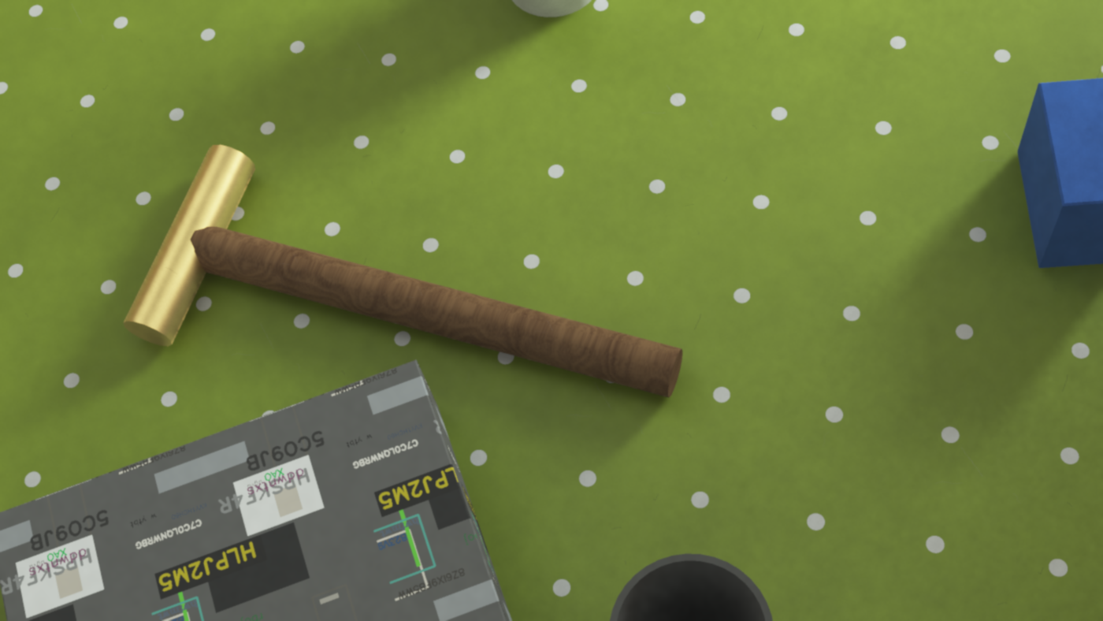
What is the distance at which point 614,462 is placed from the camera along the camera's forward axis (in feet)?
2.47

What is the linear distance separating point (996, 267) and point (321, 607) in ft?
1.23

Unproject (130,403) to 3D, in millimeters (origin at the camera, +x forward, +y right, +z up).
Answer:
(797, -219, -48)

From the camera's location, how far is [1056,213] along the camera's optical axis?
0.73 metres

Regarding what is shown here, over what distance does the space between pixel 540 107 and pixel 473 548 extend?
0.28 meters

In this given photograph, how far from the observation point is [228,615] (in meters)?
0.68

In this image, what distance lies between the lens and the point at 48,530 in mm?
705

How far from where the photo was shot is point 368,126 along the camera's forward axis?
85.6cm

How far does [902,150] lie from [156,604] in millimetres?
441

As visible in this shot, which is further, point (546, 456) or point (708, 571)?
point (546, 456)

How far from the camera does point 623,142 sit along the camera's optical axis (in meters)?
0.83

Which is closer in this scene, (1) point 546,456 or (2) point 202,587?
(2) point 202,587

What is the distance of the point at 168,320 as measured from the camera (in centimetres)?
79.3

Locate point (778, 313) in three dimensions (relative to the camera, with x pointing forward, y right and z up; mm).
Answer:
(779, 115, -1)

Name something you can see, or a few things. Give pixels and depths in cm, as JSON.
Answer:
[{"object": "hammer", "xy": [368, 291], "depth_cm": 78.2}]

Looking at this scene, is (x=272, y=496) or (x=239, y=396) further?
(x=239, y=396)

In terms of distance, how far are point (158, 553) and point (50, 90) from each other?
1.079ft

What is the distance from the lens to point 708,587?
2.168 feet
